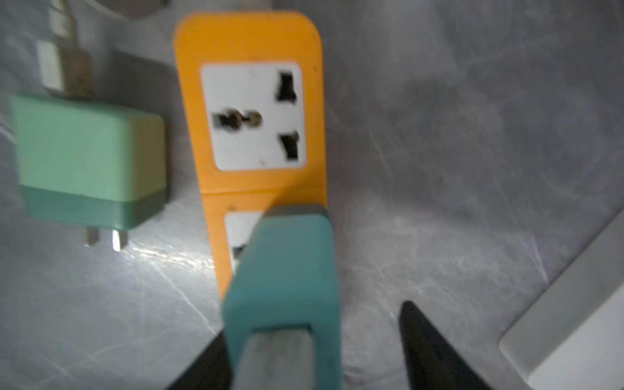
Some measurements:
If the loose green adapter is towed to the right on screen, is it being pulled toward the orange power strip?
yes

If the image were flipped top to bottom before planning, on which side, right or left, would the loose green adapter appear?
left

